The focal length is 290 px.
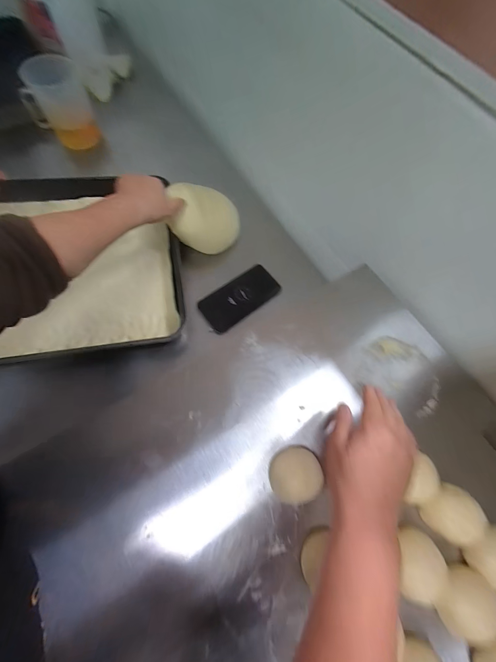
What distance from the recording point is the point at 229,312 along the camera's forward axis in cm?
57.2

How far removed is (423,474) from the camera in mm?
360

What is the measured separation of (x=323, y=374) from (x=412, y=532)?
0.686 ft

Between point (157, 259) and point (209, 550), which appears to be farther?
point (157, 259)

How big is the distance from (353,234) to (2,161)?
0.890 metres

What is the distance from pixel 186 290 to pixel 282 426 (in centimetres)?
38.0

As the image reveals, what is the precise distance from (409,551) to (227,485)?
0.219 m

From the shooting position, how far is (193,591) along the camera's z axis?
321 millimetres

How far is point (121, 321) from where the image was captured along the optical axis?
0.543 m

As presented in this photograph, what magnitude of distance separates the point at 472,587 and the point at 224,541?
0.914ft

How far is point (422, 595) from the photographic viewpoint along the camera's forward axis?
31.3cm

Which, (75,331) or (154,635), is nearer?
(154,635)

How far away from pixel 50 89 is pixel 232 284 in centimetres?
56.3

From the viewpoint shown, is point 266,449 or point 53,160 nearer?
point 266,449

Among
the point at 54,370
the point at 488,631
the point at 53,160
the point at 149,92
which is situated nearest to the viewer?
the point at 488,631

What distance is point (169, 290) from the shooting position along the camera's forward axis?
1.880 feet

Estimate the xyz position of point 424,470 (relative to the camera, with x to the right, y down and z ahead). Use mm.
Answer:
(221, 174, 362)

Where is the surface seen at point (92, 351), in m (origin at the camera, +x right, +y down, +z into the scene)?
(-0.280, 0.036, 0.519)

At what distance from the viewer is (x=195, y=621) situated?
0.308 meters

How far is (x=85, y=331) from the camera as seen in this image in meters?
0.524

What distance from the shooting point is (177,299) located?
22.45 inches

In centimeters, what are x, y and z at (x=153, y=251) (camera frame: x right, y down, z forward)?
(-19.8, -16.7, 60.5)

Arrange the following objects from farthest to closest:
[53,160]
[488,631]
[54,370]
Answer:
[53,160] → [54,370] → [488,631]
